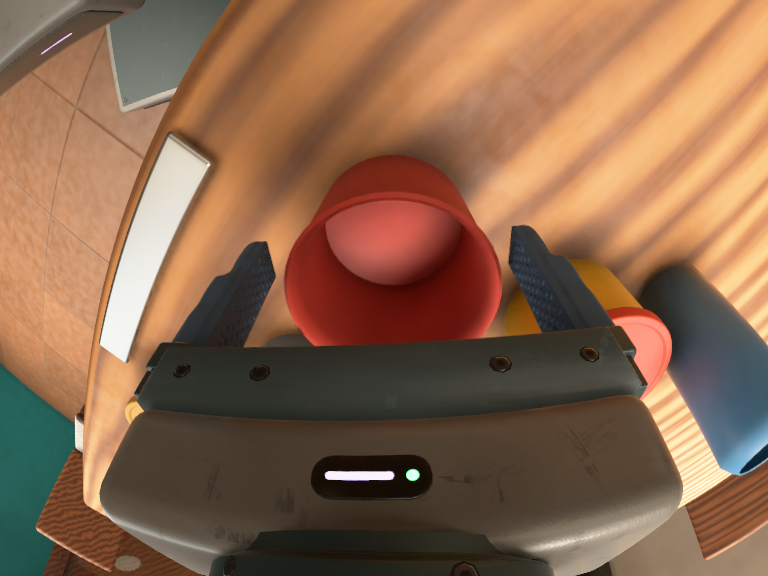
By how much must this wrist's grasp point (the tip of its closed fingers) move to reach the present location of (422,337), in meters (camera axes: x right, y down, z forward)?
(0.019, 0.044, 0.035)

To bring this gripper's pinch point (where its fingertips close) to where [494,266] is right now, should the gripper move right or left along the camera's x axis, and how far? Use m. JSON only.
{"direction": "right", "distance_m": 0.045}

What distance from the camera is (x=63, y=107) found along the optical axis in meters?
0.80

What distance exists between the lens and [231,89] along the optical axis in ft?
0.58

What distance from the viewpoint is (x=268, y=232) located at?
22.9 cm

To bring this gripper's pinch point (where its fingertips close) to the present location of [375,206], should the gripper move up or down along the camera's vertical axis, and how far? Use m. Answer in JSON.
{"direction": "up", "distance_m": 0.032}

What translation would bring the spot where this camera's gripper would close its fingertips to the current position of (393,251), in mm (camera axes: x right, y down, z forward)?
(4, -7, 69)

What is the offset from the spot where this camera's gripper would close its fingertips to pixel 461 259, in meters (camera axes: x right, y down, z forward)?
(0.044, 0.000, 0.051)

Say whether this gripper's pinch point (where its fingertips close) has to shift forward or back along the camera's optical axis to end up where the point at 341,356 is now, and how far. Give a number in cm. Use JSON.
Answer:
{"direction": "back", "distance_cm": 8.7}

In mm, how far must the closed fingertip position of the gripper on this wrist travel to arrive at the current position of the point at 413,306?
68

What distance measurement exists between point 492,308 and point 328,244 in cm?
11.4

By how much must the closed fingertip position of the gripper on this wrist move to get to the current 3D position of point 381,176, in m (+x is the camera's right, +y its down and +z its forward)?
(-0.003, -0.034, -0.004)

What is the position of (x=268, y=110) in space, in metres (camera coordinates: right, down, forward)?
(-0.066, -0.102, 0.185)

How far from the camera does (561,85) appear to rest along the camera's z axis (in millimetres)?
170

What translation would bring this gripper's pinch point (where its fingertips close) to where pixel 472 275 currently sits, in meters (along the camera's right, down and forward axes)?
(0.045, 0.010, 0.027)

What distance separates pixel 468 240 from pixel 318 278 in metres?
0.09

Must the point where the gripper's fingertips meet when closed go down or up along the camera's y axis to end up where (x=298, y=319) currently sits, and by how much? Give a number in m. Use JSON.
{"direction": "down", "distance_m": 0.032}

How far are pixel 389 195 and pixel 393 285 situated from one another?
0.12 metres

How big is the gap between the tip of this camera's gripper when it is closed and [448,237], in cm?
7.5

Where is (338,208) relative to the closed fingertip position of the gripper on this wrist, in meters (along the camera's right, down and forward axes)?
(-0.020, -0.014, -0.027)
